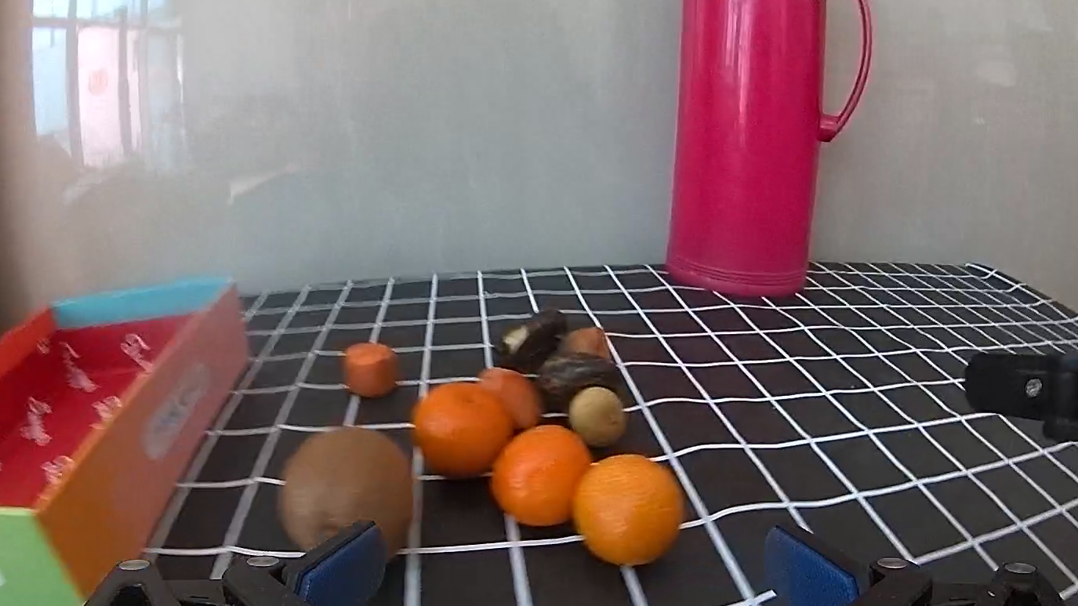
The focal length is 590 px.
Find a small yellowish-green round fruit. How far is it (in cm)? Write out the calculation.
Pixel: (595, 415)
Endpoints: (576, 392), (619, 438)
Apparent size = √((619 - 576)² + (438 - 392)²) = 63 px
Actual size ≈ 2.9 cm
Distance from the camera = focal length · actual size / apparent size = 590 · 2.9 / 63 = 27.2 cm
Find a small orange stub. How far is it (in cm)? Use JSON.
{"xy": [371, 368], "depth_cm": 30.7}
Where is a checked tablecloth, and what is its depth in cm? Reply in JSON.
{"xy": [850, 393], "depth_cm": 33.3}
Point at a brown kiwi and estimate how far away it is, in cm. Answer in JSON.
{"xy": [346, 492], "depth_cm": 17.8}
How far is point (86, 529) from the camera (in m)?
0.148
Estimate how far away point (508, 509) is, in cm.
22.2
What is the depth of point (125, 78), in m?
0.386
